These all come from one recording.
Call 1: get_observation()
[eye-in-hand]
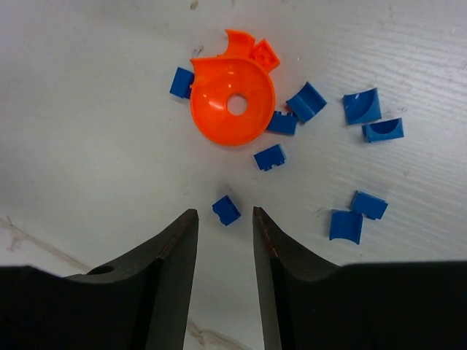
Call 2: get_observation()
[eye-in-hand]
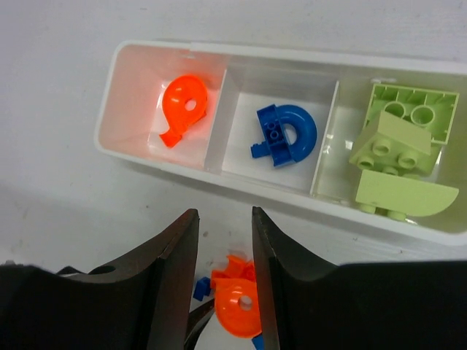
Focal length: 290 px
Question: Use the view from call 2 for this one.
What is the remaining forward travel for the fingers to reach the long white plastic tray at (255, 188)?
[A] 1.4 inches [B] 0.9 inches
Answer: A

